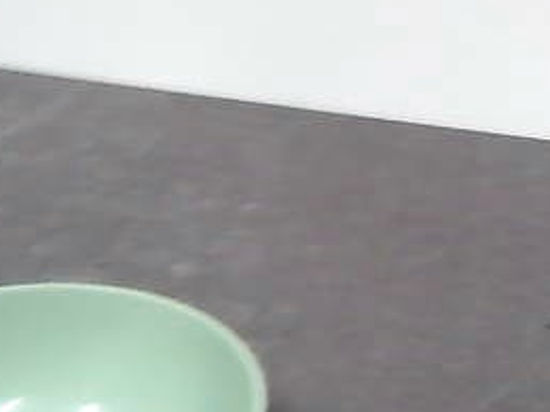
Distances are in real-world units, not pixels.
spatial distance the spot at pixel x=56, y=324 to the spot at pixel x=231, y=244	17.0 cm.
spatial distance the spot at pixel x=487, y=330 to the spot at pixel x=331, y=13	33.0 cm.
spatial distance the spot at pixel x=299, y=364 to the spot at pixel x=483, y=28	36.8 cm.
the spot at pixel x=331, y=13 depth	70.6 cm.
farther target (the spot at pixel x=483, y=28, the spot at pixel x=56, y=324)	The spot at pixel x=483, y=28.
